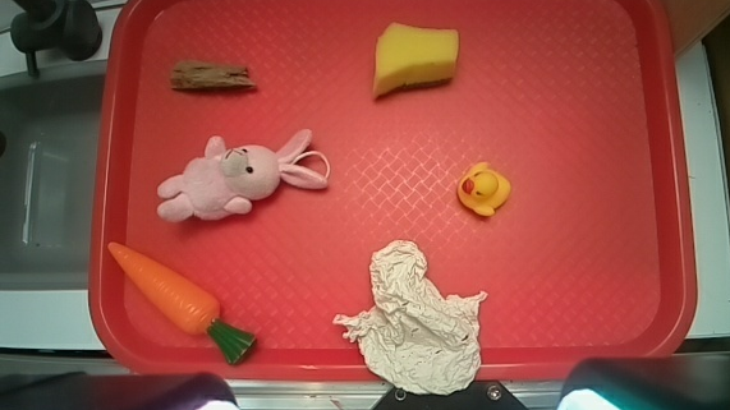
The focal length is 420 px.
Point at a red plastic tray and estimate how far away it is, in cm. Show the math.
Pixel: (652, 165)
Opposite edges: (98, 170), (686, 165)
Apparent span = √((686 − 98)² + (170 − 165)²) = 588 px
True span ≈ 43.3 cm
Distance = focal length × true span / apparent span = 420 × 43.3 / 588 = 30.9 cm
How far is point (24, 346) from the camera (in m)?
0.313
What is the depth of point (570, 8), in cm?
32.0
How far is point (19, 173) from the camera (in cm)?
32.7
